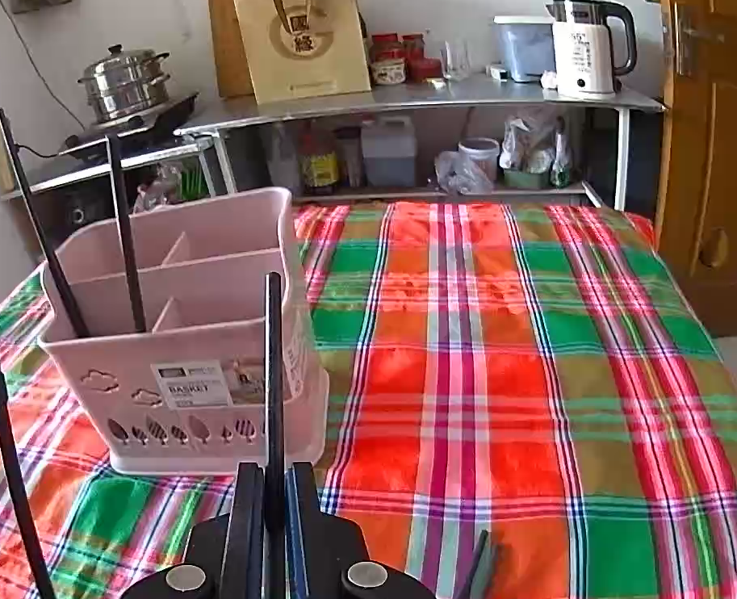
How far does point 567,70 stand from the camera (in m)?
1.01

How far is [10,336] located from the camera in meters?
0.44

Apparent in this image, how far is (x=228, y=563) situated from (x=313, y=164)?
4.889 ft

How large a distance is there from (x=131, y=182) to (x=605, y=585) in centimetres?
148.8

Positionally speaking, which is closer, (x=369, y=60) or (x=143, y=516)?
(x=143, y=516)

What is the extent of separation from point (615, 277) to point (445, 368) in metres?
0.21

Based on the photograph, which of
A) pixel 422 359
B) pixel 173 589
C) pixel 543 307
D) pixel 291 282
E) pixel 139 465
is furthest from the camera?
pixel 543 307

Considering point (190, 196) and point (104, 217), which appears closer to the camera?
point (190, 196)

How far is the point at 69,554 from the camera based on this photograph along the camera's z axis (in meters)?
0.23

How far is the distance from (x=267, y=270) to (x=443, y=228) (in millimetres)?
303

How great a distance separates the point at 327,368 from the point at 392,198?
121.3 centimetres

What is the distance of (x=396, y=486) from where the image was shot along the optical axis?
0.26 metres

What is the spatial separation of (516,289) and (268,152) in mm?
1176

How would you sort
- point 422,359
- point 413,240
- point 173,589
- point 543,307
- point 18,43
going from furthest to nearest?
point 18,43, point 413,240, point 543,307, point 422,359, point 173,589

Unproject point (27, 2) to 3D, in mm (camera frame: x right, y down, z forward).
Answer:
(-1082, -1086, 1184)

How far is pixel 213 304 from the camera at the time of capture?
0.27m

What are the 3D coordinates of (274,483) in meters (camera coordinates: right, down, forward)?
(-0.021, 0.043, 0.109)

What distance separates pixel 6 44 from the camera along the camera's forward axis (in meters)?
1.13

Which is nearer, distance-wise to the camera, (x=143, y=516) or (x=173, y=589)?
(x=173, y=589)

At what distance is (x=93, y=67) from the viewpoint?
1161mm

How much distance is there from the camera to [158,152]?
3.690 feet

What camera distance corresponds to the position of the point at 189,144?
1135 millimetres

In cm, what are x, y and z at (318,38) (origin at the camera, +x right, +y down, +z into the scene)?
(-9.9, -68.5, 116.8)
